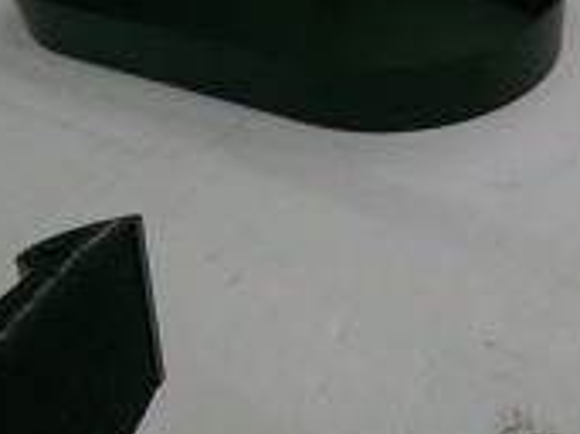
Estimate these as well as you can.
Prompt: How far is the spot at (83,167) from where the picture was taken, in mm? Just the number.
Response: 301

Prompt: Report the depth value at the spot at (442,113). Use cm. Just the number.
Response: 27.9

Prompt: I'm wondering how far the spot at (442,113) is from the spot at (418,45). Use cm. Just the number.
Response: 6.1

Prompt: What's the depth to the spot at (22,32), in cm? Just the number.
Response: 40.9

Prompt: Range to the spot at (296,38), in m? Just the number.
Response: 0.352

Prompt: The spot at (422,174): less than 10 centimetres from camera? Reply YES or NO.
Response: NO.

